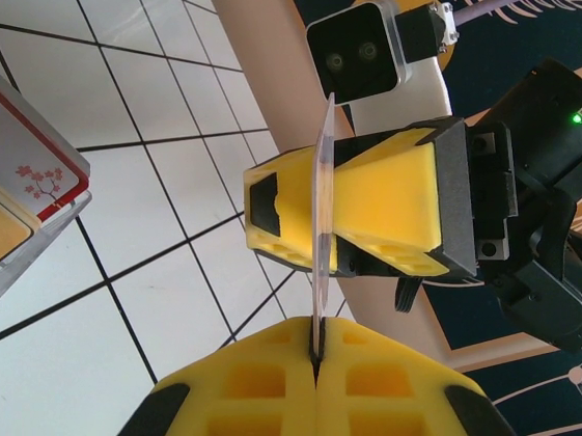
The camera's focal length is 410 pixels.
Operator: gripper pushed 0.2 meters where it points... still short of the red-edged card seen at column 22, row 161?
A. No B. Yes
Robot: A
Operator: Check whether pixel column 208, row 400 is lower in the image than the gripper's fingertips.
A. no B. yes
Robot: B
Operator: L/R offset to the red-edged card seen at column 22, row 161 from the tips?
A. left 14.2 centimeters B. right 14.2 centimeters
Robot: A
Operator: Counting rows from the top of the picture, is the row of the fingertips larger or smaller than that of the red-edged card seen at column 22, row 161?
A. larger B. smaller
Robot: A
